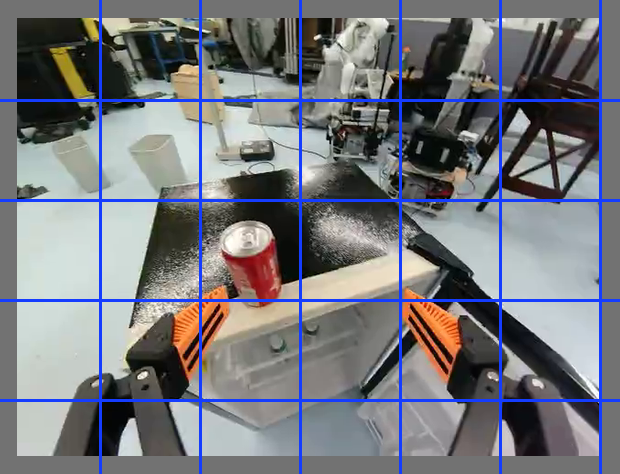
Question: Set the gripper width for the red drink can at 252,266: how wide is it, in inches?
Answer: 2.1 inches

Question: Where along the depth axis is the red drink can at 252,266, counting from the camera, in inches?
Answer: 9.1 inches

